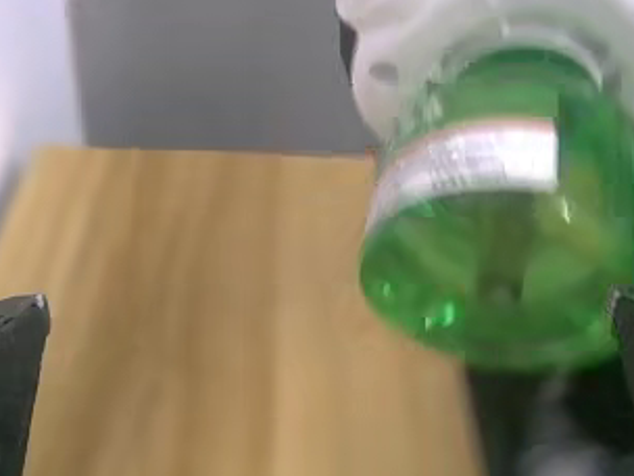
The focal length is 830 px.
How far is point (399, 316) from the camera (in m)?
0.125
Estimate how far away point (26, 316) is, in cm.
9.6
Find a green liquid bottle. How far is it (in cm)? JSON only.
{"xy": [511, 218], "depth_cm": 11.0}
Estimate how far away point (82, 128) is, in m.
0.793
